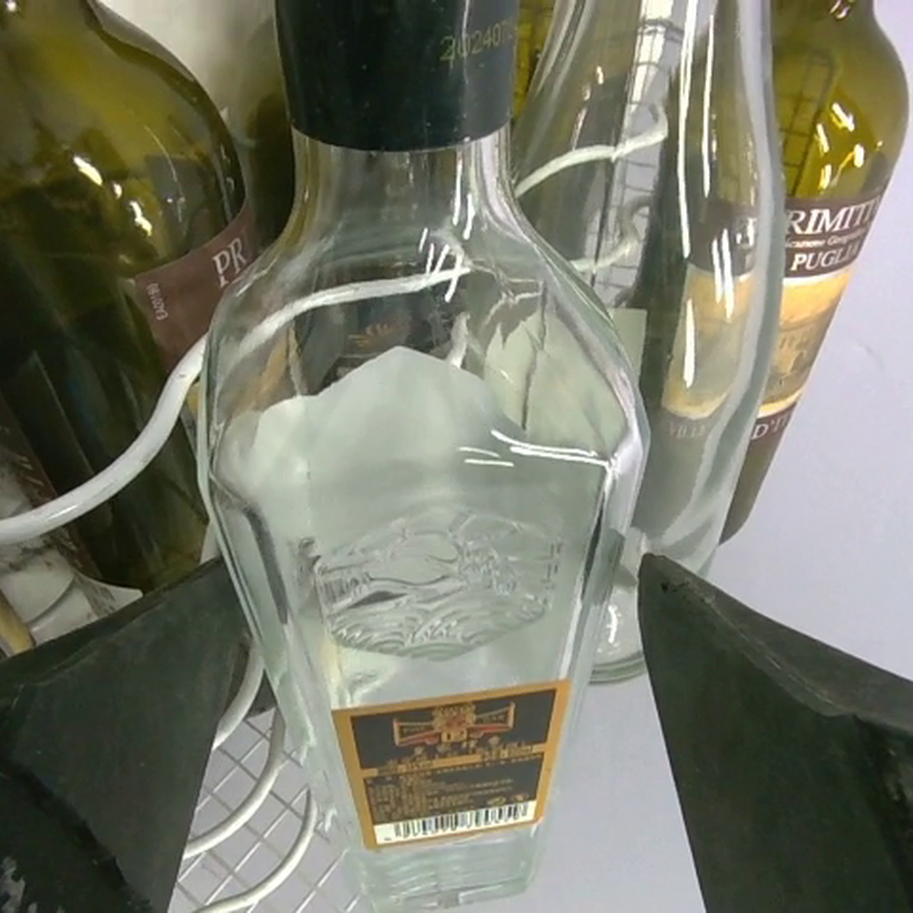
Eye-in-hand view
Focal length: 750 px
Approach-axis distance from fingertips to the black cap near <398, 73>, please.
around 11 mm
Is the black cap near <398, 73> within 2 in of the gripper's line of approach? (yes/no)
no
